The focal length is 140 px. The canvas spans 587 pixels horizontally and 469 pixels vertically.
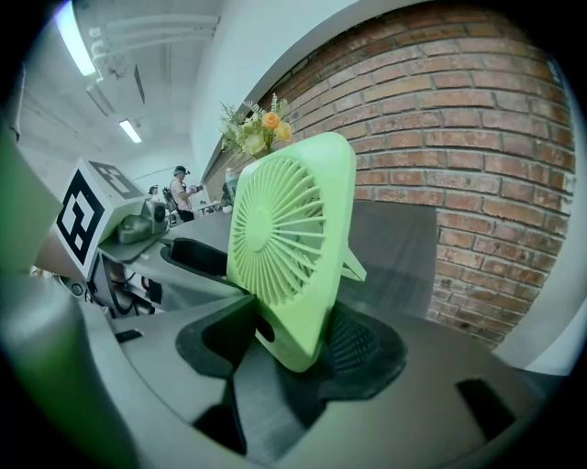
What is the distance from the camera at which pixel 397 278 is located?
5.70 inches

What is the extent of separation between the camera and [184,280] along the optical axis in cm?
8.5

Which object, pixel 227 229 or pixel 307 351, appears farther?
pixel 227 229

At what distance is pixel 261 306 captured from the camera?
0.097 metres

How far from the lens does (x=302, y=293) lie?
7.6cm

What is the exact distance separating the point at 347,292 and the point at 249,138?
14.43 inches

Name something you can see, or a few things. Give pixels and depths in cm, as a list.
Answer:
- fan (289, 237): 8.6 cm

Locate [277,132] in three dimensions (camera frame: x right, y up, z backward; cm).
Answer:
(-2.9, 20.5, -25.6)

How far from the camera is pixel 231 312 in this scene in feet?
0.215

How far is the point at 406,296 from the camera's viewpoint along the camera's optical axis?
118 millimetres

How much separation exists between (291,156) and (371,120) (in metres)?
0.504

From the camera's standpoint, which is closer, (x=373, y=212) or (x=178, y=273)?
(x=178, y=273)

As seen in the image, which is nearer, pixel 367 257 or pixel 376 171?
pixel 367 257

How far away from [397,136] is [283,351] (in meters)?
0.568

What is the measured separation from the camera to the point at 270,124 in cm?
24.5

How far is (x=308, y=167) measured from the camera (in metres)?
0.079

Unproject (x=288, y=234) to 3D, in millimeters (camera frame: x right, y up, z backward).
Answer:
(-2, -3, -86)

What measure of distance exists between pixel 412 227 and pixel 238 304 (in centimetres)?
34.6
